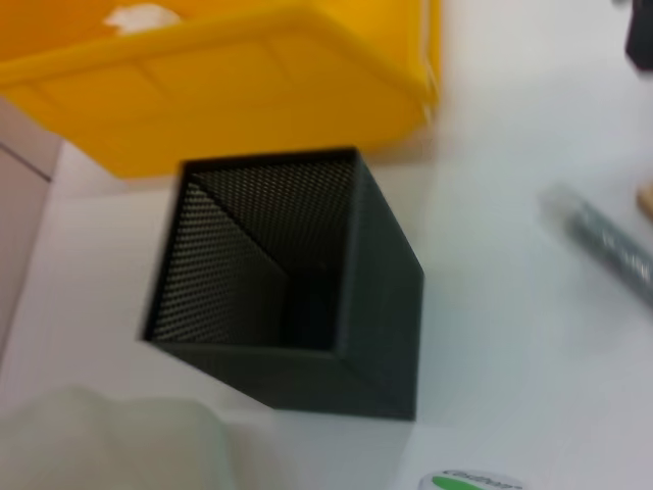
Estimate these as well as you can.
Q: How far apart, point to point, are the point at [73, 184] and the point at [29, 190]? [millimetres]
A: ~27 mm
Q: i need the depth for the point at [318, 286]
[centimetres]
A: Around 31.6 cm.
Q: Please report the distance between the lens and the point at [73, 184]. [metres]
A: About 0.418 m from the camera.
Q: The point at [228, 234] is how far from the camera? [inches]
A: Looks like 10.4 in.
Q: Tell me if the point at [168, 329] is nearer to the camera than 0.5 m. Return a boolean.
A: True
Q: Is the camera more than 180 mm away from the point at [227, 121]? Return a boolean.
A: True
